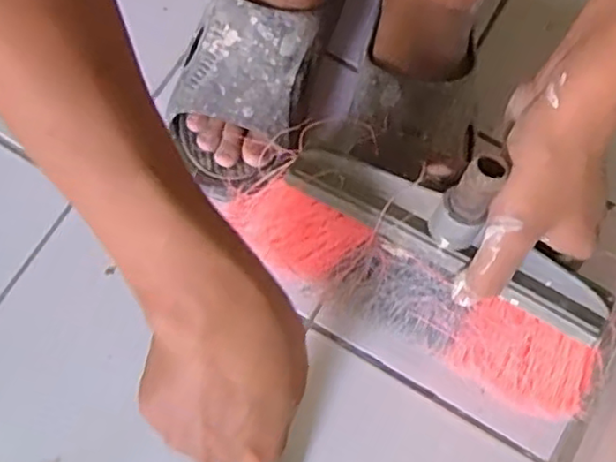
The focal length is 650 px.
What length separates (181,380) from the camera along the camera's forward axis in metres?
0.318

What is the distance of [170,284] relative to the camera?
0.944 feet

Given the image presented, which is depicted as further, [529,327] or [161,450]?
[161,450]

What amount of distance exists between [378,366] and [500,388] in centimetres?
9.7

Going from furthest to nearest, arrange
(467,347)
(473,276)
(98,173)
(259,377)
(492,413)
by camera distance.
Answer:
(492,413) → (467,347) → (473,276) → (259,377) → (98,173)

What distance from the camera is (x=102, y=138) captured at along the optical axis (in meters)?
0.266

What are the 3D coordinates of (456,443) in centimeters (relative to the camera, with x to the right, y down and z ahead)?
(11.4, 16.3, 49.1)

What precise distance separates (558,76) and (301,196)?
0.165m

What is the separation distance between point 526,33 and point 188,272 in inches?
19.30

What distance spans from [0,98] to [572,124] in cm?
26.5

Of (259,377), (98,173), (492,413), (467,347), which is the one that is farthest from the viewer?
(492,413)

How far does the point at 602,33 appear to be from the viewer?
318 millimetres

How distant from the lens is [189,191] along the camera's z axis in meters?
0.285

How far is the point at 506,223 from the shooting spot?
1.112 ft

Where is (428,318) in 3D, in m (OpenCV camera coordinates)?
(0.081, 0.058, 0.431)

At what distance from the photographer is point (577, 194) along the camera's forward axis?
0.342 m

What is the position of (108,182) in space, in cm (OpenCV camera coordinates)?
(-8.4, -2.1, 27.5)

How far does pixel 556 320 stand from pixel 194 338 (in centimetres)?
21.1

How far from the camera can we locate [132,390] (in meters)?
0.489

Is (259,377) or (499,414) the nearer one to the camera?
(259,377)

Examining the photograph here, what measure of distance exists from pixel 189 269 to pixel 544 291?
8.49 inches

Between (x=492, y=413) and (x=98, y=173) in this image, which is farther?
(x=492, y=413)

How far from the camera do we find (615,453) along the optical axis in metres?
0.429
